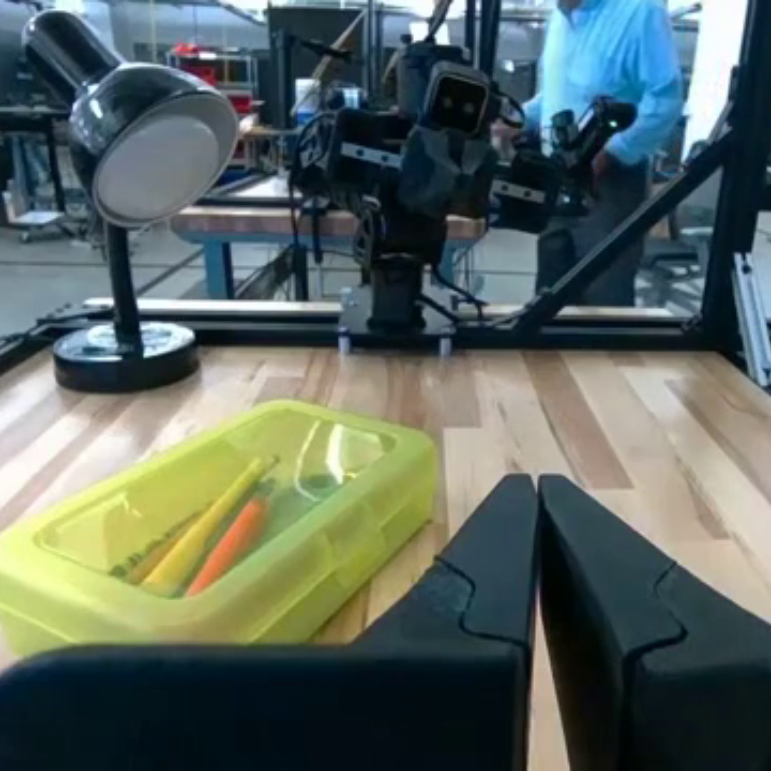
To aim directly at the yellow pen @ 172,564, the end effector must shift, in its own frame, down.
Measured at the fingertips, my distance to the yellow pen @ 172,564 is 33.2 cm.
